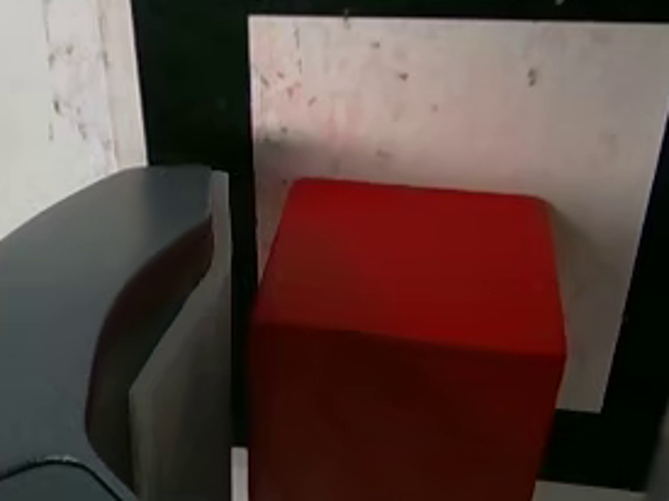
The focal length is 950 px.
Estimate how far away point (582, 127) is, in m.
0.140
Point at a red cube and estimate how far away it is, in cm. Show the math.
Pixel: (409, 358)
Endpoints: (250, 351), (560, 379)
Size in the image = sqrt((560 - 250)^2 + (379 - 351)^2) = 311 px
Real size: about 3.9 cm
Distance from the camera = focal length * real size / size in the image = 950 * 3.9 / 311 = 11.9 cm
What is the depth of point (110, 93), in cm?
15.5
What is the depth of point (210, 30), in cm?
14.5
